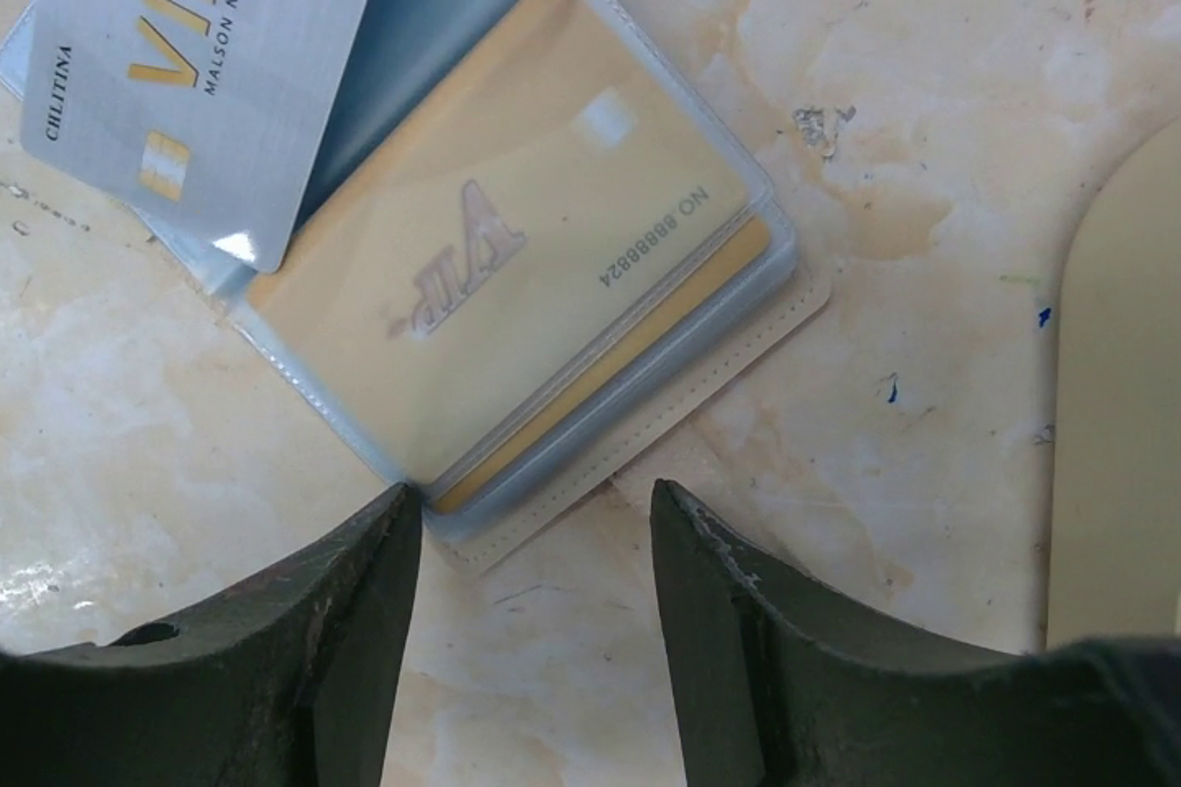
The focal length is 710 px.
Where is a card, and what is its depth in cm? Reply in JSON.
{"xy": [179, 90], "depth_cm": 13.3}
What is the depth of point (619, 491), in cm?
15.9
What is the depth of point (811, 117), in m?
0.143
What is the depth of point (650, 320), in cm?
13.4
